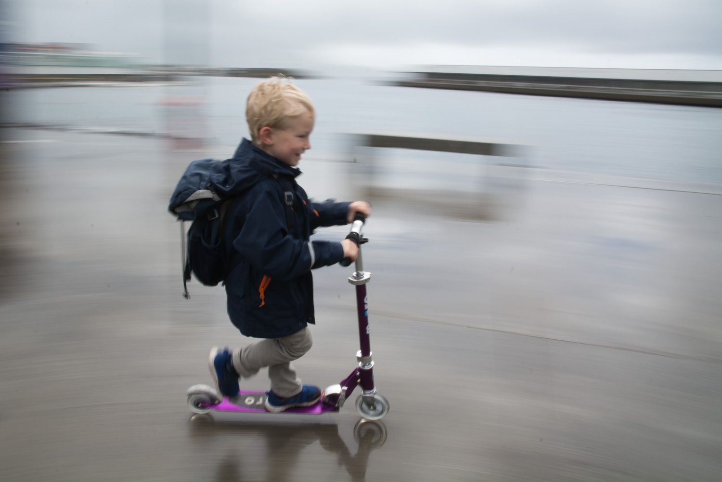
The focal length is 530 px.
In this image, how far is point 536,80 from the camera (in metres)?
33.5

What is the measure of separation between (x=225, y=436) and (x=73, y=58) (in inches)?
827

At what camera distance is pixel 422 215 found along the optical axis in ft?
18.4

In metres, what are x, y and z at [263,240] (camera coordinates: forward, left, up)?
(1.90, 0.35, 0.00)

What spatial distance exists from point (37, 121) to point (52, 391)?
35.0 ft

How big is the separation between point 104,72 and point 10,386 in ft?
70.7

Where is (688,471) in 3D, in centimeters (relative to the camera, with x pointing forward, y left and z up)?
(225, -138, -97)

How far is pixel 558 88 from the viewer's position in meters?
31.1

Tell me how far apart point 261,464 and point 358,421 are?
1.62 feet

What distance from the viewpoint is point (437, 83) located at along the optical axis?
91.7 feet

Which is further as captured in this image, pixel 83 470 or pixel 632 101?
pixel 632 101

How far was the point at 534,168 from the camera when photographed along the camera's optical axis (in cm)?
769

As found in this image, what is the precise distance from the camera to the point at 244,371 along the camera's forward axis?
237cm

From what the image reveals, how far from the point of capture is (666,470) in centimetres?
225

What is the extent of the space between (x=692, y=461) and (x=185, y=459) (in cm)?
218

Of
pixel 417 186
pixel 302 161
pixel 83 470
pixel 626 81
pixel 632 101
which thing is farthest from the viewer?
pixel 626 81

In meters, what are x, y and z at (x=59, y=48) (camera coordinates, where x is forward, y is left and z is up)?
(18.23, 10.28, 6.55)

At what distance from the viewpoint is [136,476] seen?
2154 mm

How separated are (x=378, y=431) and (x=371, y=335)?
0.88 metres

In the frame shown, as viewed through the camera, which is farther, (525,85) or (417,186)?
(525,85)

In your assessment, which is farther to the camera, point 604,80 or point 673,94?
point 604,80

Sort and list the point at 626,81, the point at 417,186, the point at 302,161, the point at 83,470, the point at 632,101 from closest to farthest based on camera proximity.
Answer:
the point at 83,470, the point at 417,186, the point at 302,161, the point at 632,101, the point at 626,81

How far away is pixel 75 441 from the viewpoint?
92.1 inches
